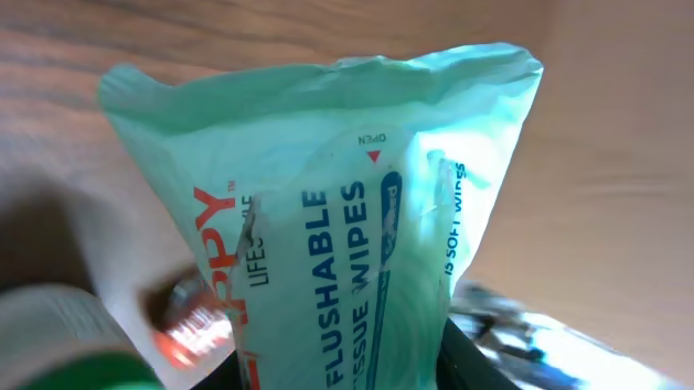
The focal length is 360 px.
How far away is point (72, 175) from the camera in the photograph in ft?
0.576

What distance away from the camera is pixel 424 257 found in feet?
0.228

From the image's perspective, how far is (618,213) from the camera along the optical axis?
0.689 meters

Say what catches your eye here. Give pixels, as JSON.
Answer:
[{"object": "soft flushable wipes pack", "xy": [327, 163]}]

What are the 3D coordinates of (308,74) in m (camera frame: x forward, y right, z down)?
(0.086, -0.009, -0.029)

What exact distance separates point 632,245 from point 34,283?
0.879m

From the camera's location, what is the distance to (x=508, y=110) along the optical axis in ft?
0.309

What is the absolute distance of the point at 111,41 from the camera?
0.169 meters

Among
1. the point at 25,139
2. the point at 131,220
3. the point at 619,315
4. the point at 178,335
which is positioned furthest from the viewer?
the point at 619,315

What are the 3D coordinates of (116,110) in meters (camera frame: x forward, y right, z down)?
(0.082, -0.053, -0.019)

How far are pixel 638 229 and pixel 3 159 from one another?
882 millimetres

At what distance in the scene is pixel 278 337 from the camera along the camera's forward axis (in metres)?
0.061

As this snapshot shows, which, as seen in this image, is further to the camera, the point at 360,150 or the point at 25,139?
the point at 25,139

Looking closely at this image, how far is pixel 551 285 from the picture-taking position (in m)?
0.807

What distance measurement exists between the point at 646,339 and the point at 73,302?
3.109 feet

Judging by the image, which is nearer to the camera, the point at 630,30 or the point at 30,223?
the point at 30,223

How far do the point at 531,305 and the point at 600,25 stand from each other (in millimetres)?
612

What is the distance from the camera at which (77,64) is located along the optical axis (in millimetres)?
162
